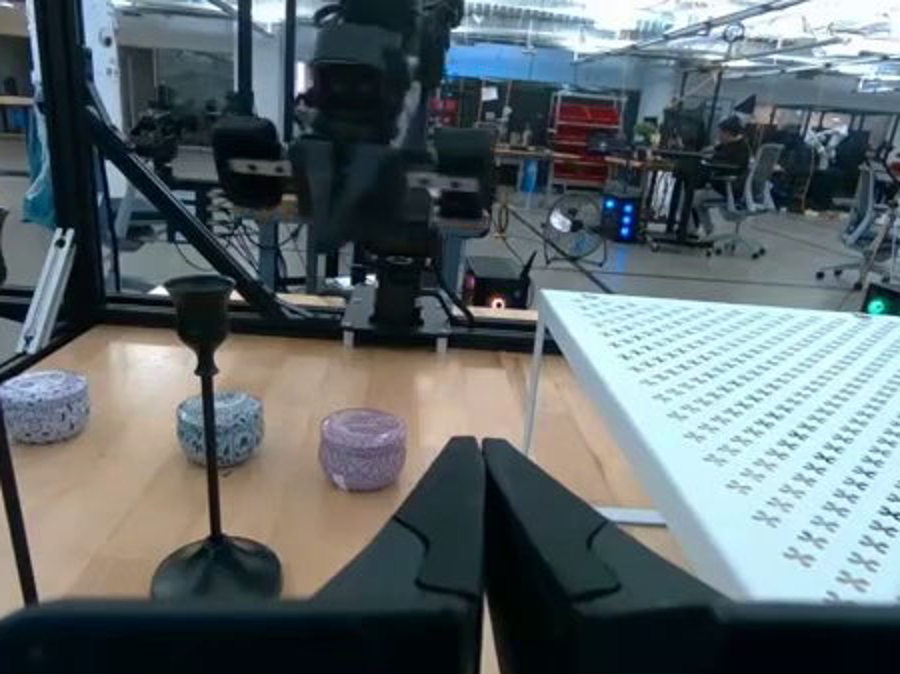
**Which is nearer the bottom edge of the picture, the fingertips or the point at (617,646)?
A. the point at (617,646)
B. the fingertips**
A

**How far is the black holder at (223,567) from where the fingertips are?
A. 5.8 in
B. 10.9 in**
B

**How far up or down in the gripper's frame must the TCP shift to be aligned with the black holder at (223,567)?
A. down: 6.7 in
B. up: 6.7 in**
A

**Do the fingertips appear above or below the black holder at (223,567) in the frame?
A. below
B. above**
B

